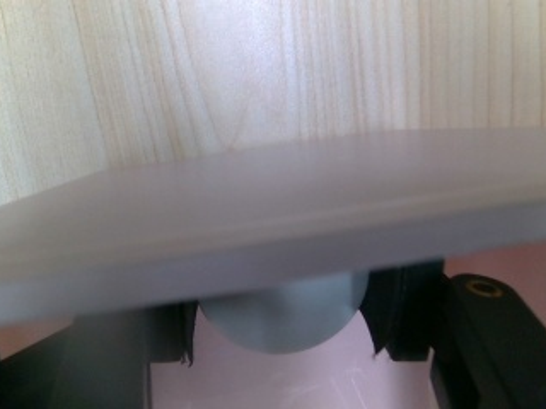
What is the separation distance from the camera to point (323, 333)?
0.278 feet

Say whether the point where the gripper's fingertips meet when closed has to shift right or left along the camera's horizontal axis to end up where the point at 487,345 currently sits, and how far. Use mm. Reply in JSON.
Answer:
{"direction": "right", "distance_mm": 33}

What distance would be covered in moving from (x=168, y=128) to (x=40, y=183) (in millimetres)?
55

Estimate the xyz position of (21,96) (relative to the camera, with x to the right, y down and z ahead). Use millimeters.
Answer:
(-94, -41, 130)

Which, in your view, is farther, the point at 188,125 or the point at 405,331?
the point at 188,125

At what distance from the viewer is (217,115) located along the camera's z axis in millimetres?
143

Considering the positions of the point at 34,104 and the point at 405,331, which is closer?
the point at 405,331

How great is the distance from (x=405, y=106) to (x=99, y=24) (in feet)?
0.400

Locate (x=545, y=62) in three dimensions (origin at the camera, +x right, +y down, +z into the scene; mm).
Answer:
(111, -58, 161)

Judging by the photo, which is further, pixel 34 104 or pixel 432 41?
pixel 432 41

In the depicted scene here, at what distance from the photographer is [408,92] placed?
0.506ft

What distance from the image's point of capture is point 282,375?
6.68 inches

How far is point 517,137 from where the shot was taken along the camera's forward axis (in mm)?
160

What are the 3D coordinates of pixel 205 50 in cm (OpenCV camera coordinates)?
(-2.6, -5.8, 13.8)

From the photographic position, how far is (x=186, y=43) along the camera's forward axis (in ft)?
0.447

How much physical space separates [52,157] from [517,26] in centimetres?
19.1

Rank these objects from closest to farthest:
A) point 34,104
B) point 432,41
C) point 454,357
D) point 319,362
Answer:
point 454,357 → point 34,104 → point 432,41 → point 319,362

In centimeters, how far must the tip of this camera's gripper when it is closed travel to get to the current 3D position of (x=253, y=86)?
6.1

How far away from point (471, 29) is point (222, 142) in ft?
0.355

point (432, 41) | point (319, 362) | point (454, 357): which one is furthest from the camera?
point (319, 362)

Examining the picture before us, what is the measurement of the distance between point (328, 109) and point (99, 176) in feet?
0.309

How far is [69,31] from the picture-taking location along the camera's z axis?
0.128 metres

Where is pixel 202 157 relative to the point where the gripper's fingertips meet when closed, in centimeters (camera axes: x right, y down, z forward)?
(-2.7, -2.5, 3.2)

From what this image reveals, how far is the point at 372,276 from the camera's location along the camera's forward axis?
85 mm

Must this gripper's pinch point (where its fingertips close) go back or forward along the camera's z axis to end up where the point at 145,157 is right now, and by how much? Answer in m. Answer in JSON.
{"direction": "forward", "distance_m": 0.029}

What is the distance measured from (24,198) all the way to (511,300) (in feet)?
0.512

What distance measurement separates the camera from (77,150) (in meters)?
0.137
